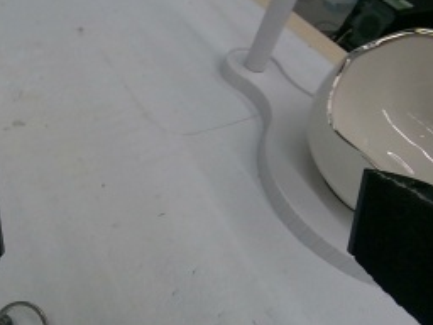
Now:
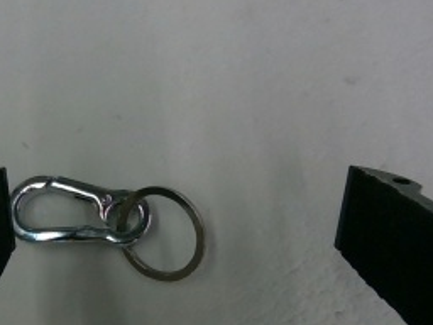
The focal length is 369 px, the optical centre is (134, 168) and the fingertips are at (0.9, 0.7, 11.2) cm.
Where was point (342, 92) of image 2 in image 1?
[112, 232]
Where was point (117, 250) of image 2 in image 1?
out of view
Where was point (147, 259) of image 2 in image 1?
out of view
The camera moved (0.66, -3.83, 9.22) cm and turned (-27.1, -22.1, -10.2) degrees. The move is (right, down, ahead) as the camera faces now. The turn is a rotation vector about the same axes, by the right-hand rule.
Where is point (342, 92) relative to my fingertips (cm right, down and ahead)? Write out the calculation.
Match in image 1: (112, 232)
Lens distortion: small
Without the rotation = (112, 232) rotated by (27.1, 22.1, 10.2) degrees = (267, 59)
Parallax in x = 267 - 342 = -75 px
Pixels from centre = 267 - 134 = 133 px
Depth = (focal length * move right - pixels from centre * move ahead) / parallax = (369 * 0.66 - 133 * 9.22) / (-75) = (243.54 - 1226.26) / (-75) = -982.72 / (-75) = 13.1 cm
Right of the camera = (x - centre x) * depth / focal length = (342 - 134) * 13.1 / 369 = 7.4 cm
Down from the camera = (y - centre y) * depth / focal length = (92 - 168) * 13.1 / 369 = -2.7 cm
Offset = (right, down, depth) - fingertips = (7.4, -2.7, 13.1) - (0.9, 0.7, 11.2) = (6.5, -3.4, 1.9) cm
Between the fingers? no
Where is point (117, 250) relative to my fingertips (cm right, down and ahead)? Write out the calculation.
Match in image 1: out of view, so can't triangulate
Depth by eye ~ 12.4 cm
Right of the camera = (x - centre x) * depth / focal length = (117 - 134) * 12.4 / 369 = -0.6 cm
Down from the camera = (y - centre y) * depth / focal length = (250 - 168) * 12.4 / 369 = 2.8 cm
Offset = (right, down, depth) - fingertips = (-0.6, 2.8, 12.4) - (0.9, 0.7, 11.2) = (-1.5, 2.1, 1.2) cm
Between the fingers? no
